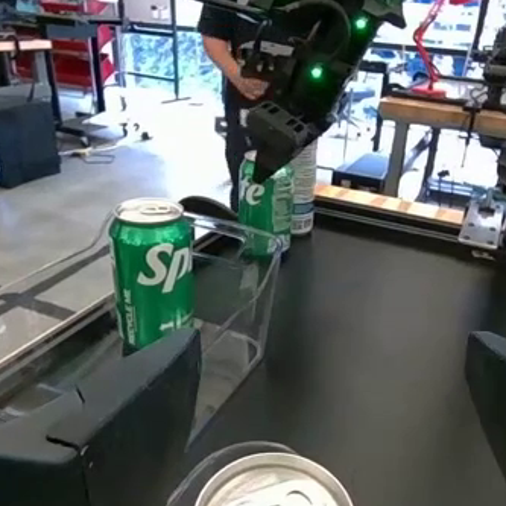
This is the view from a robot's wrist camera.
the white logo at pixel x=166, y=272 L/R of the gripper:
left
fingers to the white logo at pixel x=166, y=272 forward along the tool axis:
11 inches
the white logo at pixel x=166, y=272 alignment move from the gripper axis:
4 inches to the left, 3 inches down
